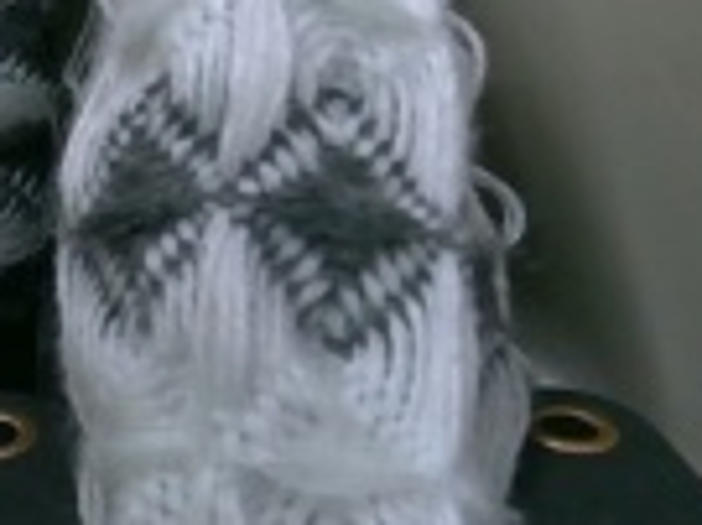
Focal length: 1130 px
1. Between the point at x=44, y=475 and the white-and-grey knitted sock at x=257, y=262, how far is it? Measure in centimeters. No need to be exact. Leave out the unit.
2
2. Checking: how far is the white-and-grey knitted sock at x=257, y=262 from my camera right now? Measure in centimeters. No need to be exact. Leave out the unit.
7
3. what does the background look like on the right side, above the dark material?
it's a plain, blurry greyish area with a dark shadow next to the knitted item.
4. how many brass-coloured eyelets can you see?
two
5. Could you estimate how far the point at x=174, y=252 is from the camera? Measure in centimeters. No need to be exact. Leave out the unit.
7
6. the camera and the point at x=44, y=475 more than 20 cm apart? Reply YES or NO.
NO
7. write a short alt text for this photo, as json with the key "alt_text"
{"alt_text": "blurry close-up of a fuzzy white knitted item with dark grey diamond shapes"}
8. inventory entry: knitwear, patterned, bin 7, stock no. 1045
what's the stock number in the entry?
1045
